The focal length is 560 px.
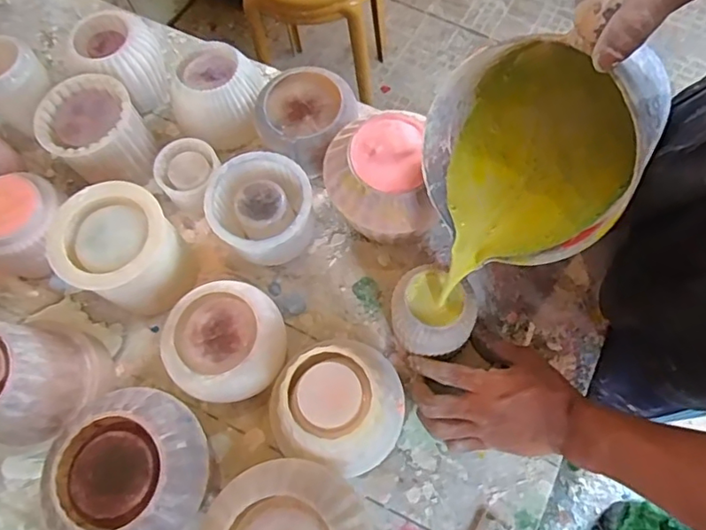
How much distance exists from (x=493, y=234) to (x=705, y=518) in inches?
9.30

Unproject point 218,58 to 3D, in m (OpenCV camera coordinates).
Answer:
(-0.144, -0.222, 0.610)

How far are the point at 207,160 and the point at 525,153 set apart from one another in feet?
1.08

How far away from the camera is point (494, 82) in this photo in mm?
482

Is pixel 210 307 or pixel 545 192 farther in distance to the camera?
pixel 210 307

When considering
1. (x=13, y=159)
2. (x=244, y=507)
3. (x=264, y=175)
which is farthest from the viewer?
(x=13, y=159)

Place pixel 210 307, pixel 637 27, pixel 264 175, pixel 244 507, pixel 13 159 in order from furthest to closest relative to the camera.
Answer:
pixel 13 159
pixel 264 175
pixel 210 307
pixel 244 507
pixel 637 27

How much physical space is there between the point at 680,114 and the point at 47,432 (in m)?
0.62

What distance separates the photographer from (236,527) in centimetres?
40.6

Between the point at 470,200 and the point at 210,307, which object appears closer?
the point at 470,200

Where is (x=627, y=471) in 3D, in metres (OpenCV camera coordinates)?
(0.204, 0.153, 0.402)

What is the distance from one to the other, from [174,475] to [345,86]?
39.5 centimetres

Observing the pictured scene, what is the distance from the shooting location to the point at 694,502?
352mm

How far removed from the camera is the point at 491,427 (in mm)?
476

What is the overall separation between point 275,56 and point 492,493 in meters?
1.42

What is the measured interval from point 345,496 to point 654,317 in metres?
0.27

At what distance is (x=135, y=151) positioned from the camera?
58.9 centimetres

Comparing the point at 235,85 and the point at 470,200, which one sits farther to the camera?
the point at 235,85

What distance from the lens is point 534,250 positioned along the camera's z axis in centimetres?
42.3

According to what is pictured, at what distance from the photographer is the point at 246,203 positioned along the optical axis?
528 millimetres

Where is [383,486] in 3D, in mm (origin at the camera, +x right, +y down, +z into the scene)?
(28, 200, 504)

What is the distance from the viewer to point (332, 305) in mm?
565

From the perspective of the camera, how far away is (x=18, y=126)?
639mm
